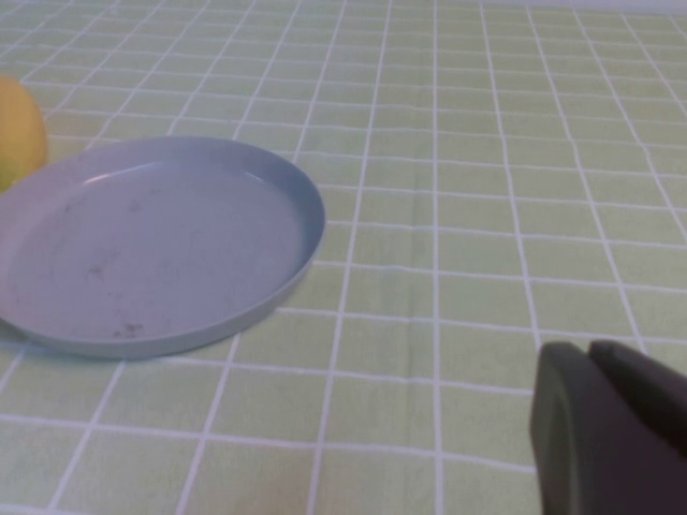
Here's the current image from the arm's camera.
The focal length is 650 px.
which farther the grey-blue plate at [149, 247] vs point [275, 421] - The grey-blue plate at [149, 247].
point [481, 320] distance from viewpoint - 0.339 m.
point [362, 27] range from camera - 0.716 m.
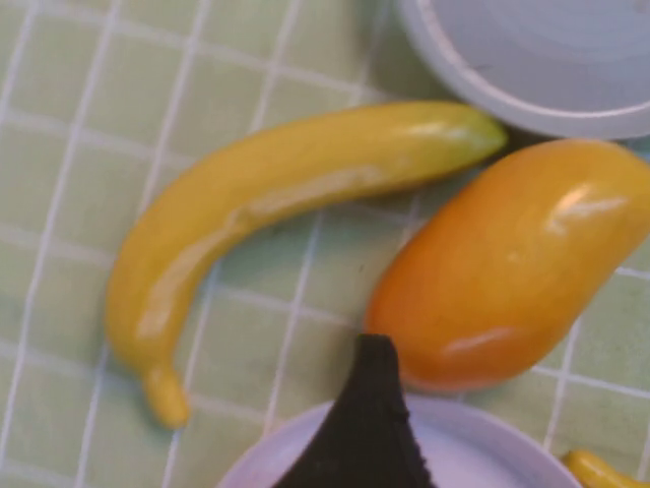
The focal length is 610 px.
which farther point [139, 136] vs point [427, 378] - Point [139, 136].
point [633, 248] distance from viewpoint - 0.223 m.
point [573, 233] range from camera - 0.211 m.
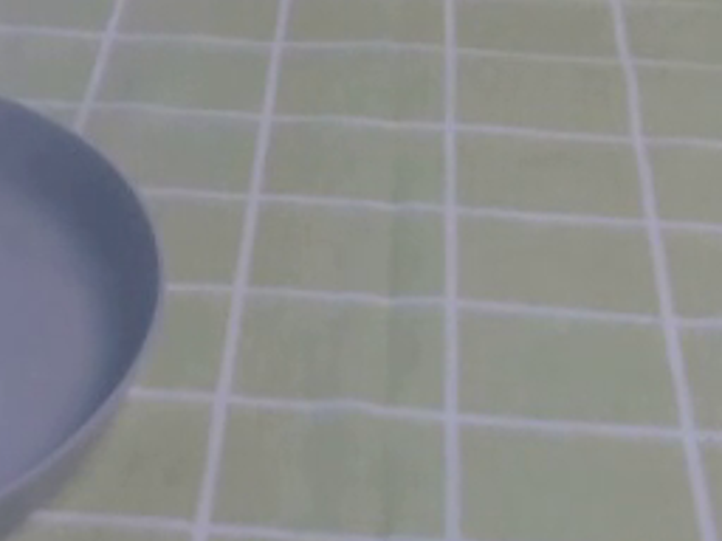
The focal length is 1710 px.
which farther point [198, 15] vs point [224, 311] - Point [198, 15].
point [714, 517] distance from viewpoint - 0.353 m.
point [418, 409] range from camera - 0.375 m.
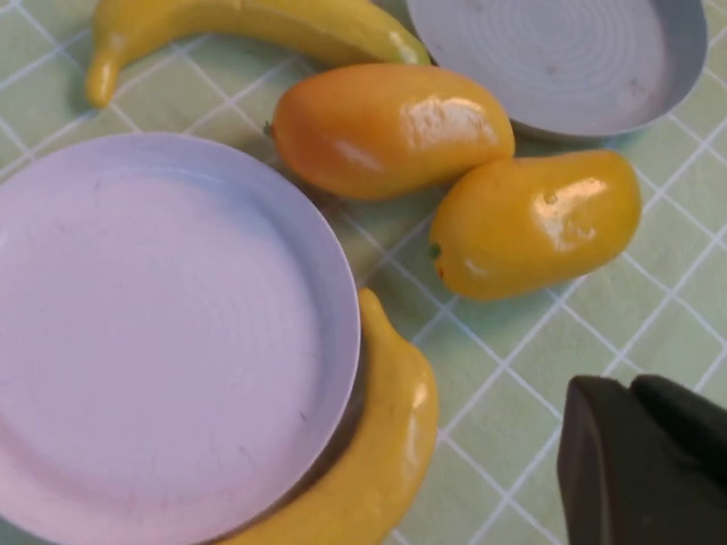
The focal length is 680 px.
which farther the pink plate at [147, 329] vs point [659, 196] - Point [659, 196].
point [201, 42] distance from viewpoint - 0.379 m.
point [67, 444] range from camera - 0.296 m.
